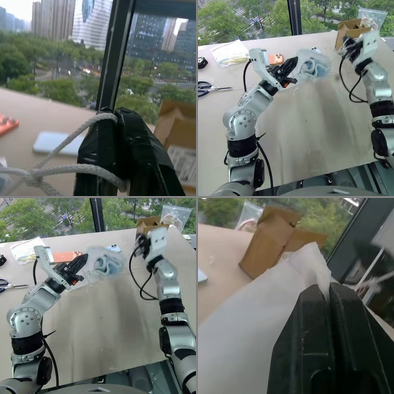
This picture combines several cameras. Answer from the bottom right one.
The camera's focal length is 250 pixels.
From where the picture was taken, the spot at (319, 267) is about 10 centimeters away.
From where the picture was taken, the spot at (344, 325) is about 7 centimeters away.
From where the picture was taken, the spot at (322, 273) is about 10 centimeters away.
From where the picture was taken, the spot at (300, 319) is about 7 centimeters away.
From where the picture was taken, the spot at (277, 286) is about 12 centimeters away.
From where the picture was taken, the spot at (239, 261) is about 54 centimeters away.
